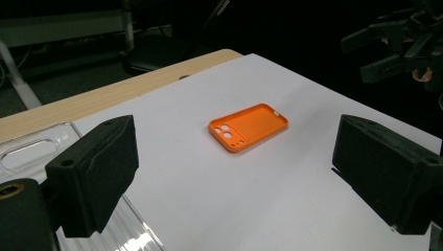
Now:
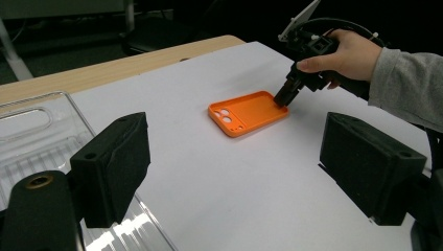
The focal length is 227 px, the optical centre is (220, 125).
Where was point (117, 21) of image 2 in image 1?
[117, 40]
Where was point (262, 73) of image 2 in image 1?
[261, 85]
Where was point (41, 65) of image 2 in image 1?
[46, 88]
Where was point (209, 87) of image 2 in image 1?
[209, 103]
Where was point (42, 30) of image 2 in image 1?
[46, 54]
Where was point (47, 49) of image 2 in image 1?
[51, 72]
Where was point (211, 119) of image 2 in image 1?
[212, 136]
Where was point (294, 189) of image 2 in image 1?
[298, 202]
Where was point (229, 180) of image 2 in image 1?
[233, 196]
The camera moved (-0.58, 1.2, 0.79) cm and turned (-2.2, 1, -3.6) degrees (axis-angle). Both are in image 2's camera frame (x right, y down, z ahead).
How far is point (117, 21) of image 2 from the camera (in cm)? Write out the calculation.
In image 1: (117, 40)
Lens distortion: small
Corrected for the turn = (117, 40) rotated by (2.2, -1, 3.6) degrees = (116, 23)
Shift in y = 23 - 21 = 2 px, too small to triangulate
Depth by eye ≈ 202.2 cm
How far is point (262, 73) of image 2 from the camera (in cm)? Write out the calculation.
In image 1: (261, 85)
Lens distortion: small
Corrected for the turn = (261, 85) rotated by (2.2, -1, 3.6) degrees = (260, 79)
Shift in y = 79 - 73 = 6 px, too small to triangulate
Depth by eye ≈ 54.3 cm
